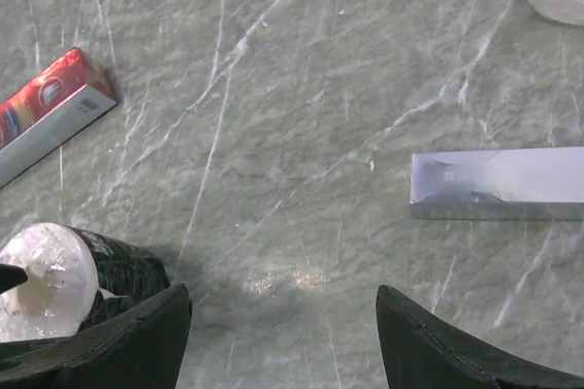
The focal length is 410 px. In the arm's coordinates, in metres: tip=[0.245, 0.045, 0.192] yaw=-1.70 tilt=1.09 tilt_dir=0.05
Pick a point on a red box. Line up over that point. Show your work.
Red box: at (71, 93)
Going straight down, the gripper lands at: (369, 309)
Gap right in the image: about -0.285 m
Gap up in the image: about 0.216 m
Image right, in the arm's axes = (cos(yaw), sin(yaw)) = (cos(-1.70), sin(-1.70)) = (-0.129, -0.992)
Image up, in the arm's axes = (-sin(yaw), cos(yaw)) = (0.992, -0.129)
Move = gap right * image right + gap up * image up = -0.285 * (-0.129, -0.992) + 0.216 * (0.992, -0.129) = (0.251, 0.255) m
Target = tip + move = (0.245, 0.045) + (0.251, 0.255) = (0.496, 0.300) m
Length of the move = sqrt(0.251^2 + 0.255^2) = 0.358 m
Lined up to begin with (within 0.02 m)? 0.358 >= 0.02, so no
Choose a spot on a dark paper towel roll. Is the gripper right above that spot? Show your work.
Dark paper towel roll: at (87, 276)
Going straight down, the gripper lands at: (369, 309)
Gap right in the image: about -0.182 m
Gap up in the image: about 0.022 m
Image right, in the arm's axes = (cos(yaw), sin(yaw)) = (cos(-1.70), sin(-1.70)) = (-0.129, -0.992)
Image up, in the arm's axes = (-sin(yaw), cos(yaw)) = (0.992, -0.129)
Move = gap right * image right + gap up * image up = -0.182 * (-0.129, -0.992) + 0.022 * (0.992, -0.129) = (0.045, 0.178) m
Target = tip + move = (0.245, 0.045) + (0.045, 0.178) = (0.290, 0.223) m
Length of the move = sqrt(0.045^2 + 0.178^2) = 0.184 m
Lined up (within 0.02 m)? 0.184 >= 0.02, so no
